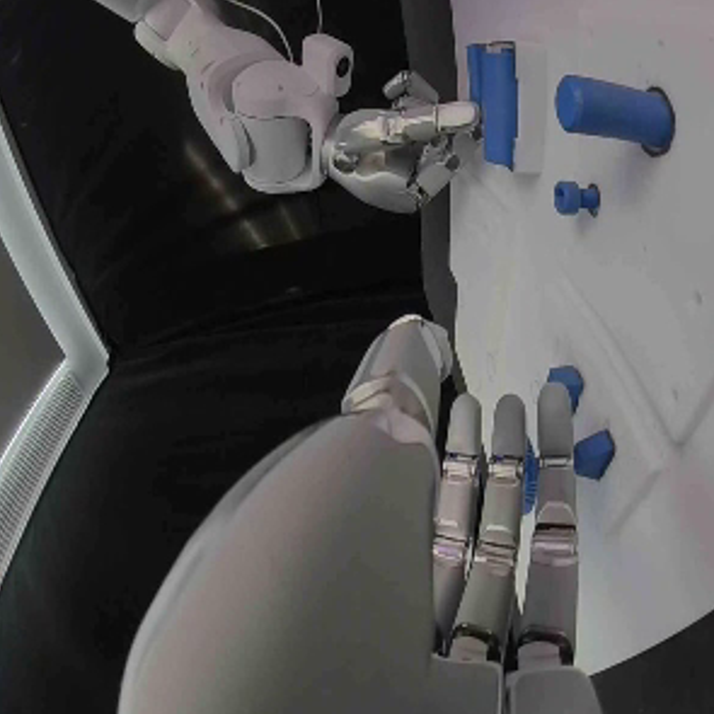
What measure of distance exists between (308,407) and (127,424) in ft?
2.705

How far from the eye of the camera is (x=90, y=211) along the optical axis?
1.074 m

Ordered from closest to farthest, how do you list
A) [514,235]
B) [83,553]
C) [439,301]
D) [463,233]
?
[514,235] < [463,233] < [439,301] < [83,553]

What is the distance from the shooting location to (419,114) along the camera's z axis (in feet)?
0.735

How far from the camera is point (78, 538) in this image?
83.5 cm

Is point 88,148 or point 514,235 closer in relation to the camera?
point 514,235

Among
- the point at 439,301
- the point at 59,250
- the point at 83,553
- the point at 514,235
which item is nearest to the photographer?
the point at 514,235

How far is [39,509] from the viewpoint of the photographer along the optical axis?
95.8 cm

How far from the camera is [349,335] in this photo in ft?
3.720

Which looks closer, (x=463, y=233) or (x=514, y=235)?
(x=514, y=235)

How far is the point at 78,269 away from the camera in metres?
1.227

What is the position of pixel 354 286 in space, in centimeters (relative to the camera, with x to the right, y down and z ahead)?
(-0.8, -21.4, 125.8)

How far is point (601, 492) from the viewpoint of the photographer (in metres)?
0.140

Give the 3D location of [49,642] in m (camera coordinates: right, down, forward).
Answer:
(-1.007, 0.695, 0.590)

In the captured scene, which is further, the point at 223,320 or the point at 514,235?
the point at 223,320

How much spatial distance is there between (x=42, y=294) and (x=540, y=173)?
1.782m

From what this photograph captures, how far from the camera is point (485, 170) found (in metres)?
0.264

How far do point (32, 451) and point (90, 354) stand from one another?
494 millimetres

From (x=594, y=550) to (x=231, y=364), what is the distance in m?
1.215

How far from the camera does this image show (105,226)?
111.6 centimetres

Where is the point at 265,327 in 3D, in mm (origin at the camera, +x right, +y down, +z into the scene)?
(-361, -98, 1278)

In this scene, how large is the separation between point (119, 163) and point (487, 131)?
1320 millimetres

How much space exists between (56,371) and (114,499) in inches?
28.72
